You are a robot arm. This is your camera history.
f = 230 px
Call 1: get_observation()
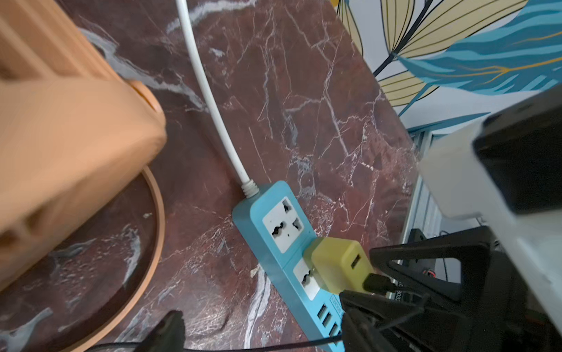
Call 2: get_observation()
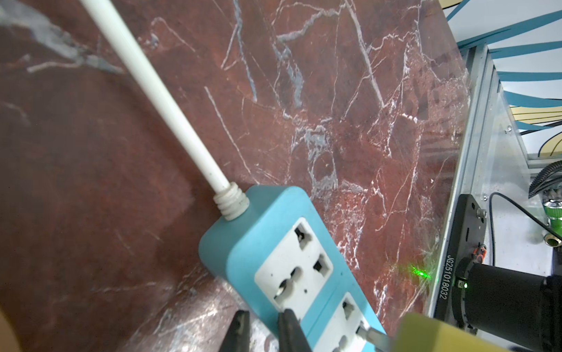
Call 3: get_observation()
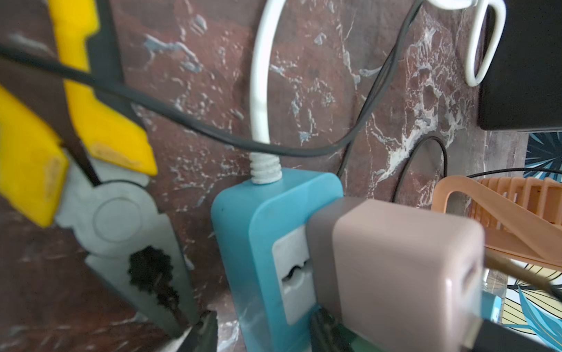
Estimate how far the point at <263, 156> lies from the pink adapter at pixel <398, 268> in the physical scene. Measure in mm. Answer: roughly 63 mm
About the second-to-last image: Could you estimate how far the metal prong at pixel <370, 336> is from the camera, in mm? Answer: The metal prong at pixel <370, 336> sits about 119 mm away.
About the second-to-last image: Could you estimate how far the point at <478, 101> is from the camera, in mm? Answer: The point at <478, 101> sits about 346 mm away.
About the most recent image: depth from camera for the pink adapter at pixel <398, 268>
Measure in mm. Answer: Close to 78 mm.
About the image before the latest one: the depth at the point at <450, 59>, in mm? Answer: The camera is 293 mm from the point at <450, 59>.
